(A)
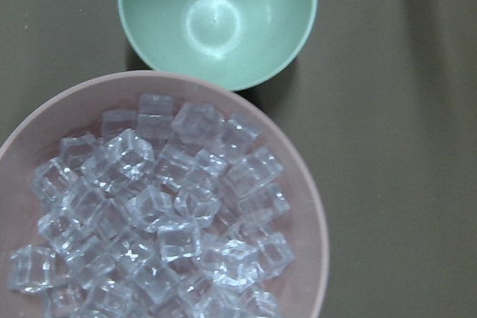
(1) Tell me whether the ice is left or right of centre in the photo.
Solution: left
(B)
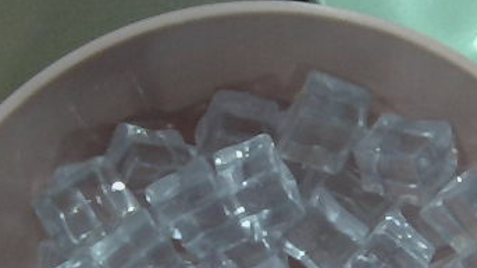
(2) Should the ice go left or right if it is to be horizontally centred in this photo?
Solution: left
